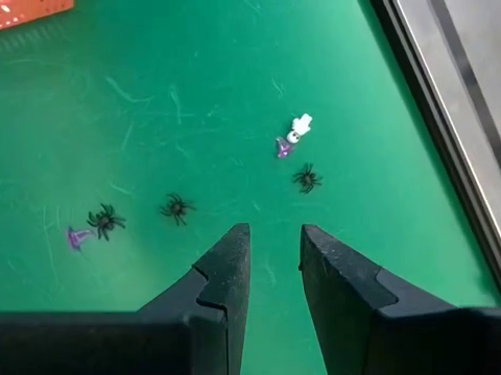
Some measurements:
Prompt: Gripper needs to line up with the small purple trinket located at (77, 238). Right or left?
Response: Left

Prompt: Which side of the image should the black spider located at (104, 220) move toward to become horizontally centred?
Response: Right

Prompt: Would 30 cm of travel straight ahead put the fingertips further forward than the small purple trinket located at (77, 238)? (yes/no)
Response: Yes

